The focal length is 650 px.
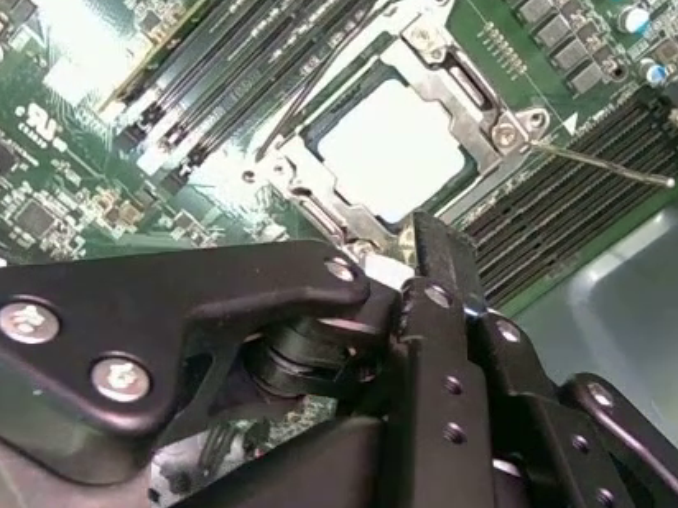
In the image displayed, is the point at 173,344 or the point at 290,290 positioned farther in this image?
the point at 290,290

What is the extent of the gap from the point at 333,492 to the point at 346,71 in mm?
185

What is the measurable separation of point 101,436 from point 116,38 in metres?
0.201

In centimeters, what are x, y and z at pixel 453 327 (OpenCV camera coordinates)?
(2.1, 1.3, 11.5)

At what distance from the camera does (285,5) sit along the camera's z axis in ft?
0.741

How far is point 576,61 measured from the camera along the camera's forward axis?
8.91 inches

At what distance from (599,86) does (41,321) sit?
218mm

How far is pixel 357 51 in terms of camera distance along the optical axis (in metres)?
0.231

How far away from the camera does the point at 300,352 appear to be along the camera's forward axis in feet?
0.355

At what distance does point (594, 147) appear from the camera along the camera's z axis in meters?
0.244

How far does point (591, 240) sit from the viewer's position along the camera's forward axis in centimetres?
26.1

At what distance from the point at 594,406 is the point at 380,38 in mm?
159

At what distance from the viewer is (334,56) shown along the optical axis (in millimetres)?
233

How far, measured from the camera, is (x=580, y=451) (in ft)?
0.292

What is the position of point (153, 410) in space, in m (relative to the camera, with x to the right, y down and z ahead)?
(-0.019, 0.016, 0.069)

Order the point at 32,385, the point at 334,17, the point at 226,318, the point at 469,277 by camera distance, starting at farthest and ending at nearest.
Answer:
the point at 334,17, the point at 469,277, the point at 226,318, the point at 32,385

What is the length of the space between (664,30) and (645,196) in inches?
2.44

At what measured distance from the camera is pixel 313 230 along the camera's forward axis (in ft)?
0.868

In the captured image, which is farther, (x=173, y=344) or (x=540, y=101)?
(x=540, y=101)

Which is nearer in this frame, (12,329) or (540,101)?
(12,329)

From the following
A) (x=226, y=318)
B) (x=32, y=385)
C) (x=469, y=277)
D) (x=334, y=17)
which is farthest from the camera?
(x=334, y=17)

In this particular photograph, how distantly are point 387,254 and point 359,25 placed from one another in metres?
0.086

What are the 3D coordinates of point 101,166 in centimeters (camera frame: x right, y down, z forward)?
(-9.0, -3.3, 25.6)
